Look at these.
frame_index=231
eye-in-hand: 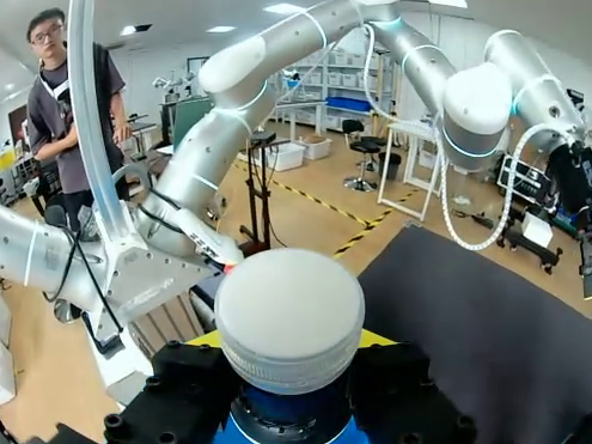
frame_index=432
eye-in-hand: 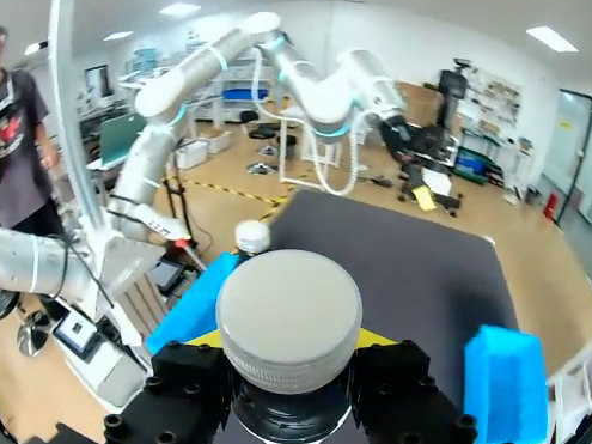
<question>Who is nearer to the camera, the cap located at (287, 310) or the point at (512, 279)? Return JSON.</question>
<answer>{"result": "cap located at (287, 310)"}</answer>
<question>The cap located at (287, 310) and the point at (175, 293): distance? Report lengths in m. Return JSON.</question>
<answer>{"result_m": 1.131}</answer>
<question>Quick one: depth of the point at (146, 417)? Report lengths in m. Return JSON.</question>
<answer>{"result_m": 0.048}</answer>
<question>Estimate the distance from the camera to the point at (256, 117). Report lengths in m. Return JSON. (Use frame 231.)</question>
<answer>{"result_m": 0.494}</answer>
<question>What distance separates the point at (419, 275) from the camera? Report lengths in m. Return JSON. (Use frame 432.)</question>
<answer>{"result_m": 0.525}</answer>
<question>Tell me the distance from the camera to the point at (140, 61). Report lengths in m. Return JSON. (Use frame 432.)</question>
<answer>{"result_m": 3.906}</answer>
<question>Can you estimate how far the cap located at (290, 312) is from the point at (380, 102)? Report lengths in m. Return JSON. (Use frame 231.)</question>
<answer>{"result_m": 4.307}</answer>
